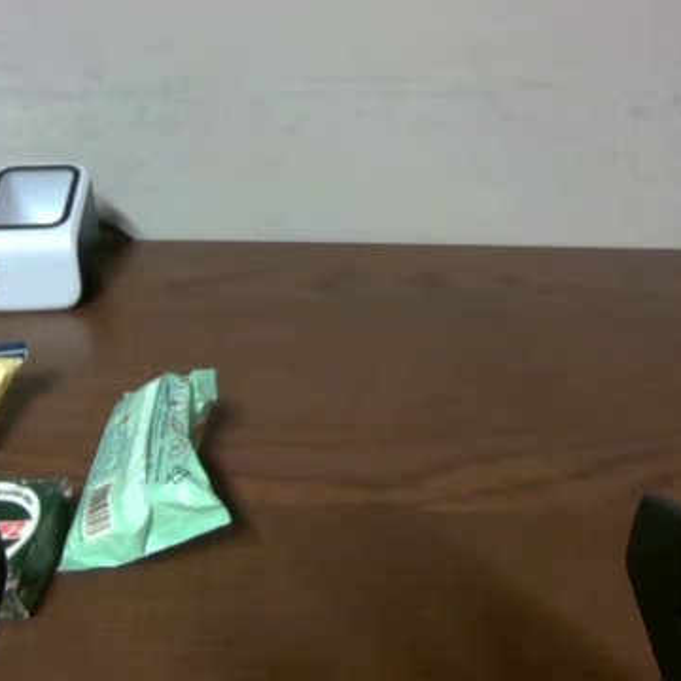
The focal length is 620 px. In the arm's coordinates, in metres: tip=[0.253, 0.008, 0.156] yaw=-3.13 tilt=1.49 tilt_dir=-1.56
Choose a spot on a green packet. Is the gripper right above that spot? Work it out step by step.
Green packet: at (152, 507)
Going straight down, the gripper lands: below the image
Offset right in the image: about -0.071 m
Offset up in the image: about 0.139 m
Image right, in the arm's axes = (cos(yaw), sin(yaw)) = (cos(-3.13), sin(-3.13)) = (-1.000, -0.012)
Image up, in the arm's axes = (-sin(yaw), cos(yaw)) = (0.012, -1.000)
Move = offset right * image right + offset up * image up = -0.071 * (-1.000, -0.012) + 0.139 * (0.012, -1.000) = (0.073, -0.138) m
Target = tip + move = (0.253, 0.008) + (0.073, -0.138) = (0.326, -0.130) m
Length of the move = sqrt(0.073^2 + (-0.138)^2) = 0.156 m
Lined up (within 0.02 m)? 0.156 >= 0.02, so no
